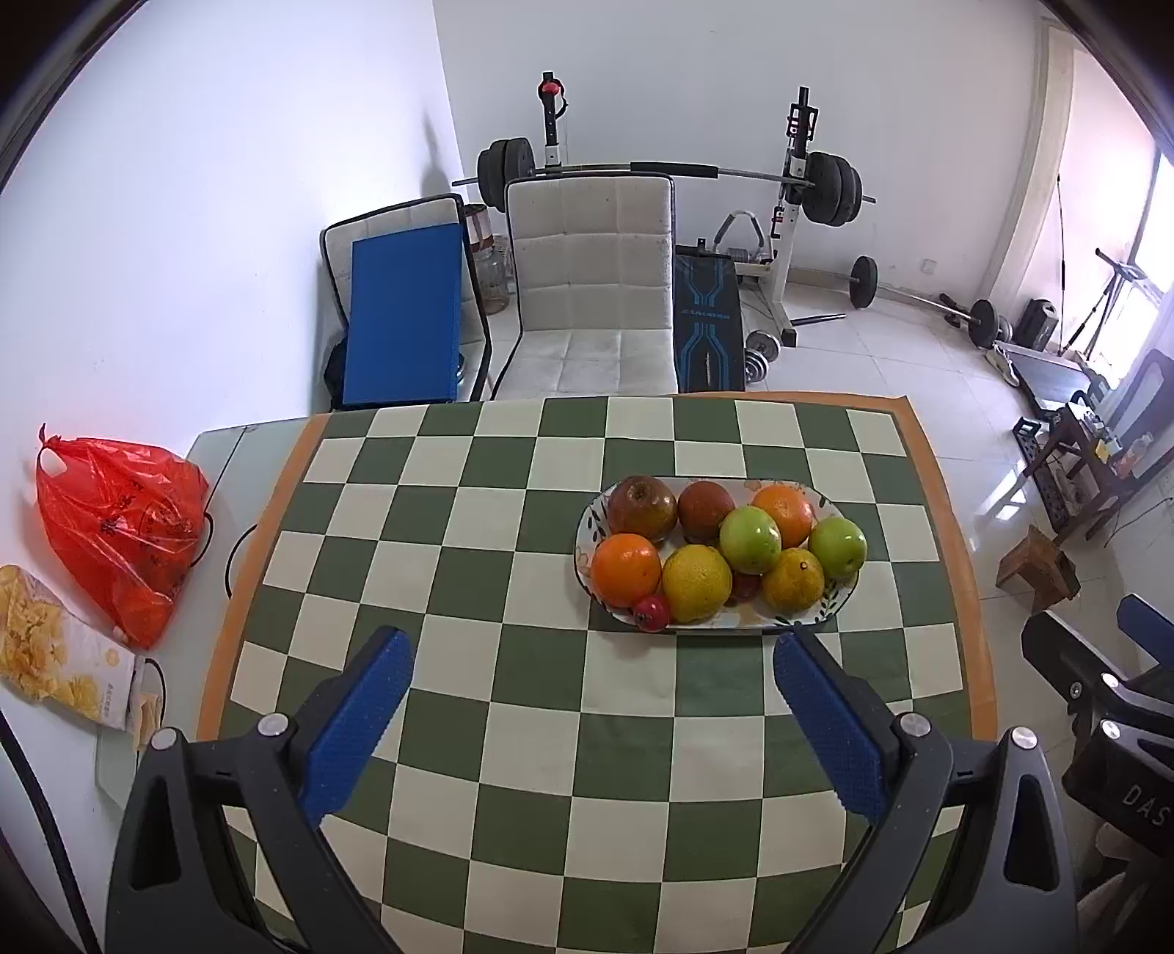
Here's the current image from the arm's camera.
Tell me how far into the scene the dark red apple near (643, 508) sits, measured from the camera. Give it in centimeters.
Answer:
38.1 centimeters
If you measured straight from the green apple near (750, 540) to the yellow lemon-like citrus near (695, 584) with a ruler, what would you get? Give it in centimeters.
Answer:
5.7 centimeters
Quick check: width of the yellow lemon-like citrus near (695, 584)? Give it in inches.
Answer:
2.2 inches
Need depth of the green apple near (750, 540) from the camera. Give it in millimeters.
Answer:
344 millimeters
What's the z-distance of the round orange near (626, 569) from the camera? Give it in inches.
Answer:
14.0 inches
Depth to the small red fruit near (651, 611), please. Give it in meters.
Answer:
0.340 meters
